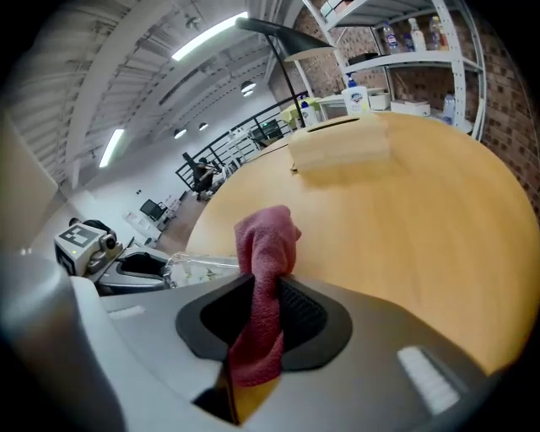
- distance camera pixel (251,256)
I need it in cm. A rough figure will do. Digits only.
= 11
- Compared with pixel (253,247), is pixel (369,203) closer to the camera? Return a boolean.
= False
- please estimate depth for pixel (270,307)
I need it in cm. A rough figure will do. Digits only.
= 9
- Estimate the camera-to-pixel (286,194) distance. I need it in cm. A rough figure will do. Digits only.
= 29
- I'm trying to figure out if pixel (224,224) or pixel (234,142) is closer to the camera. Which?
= pixel (224,224)
